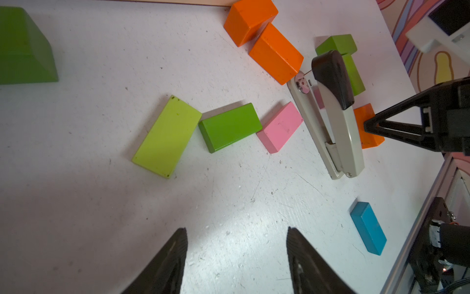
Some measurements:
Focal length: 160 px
1. Edge to edge, how wide is the pink block at <275, 135> in mm?
Probably around 30 mm.
2. what is distance between the orange block at <252, 13> and the pink block at <275, 135>
Give it in mm.
About 127 mm.
3. Q: distance between the green block at <160, 150> and the blue block at <363, 215> in mm?
About 260 mm.
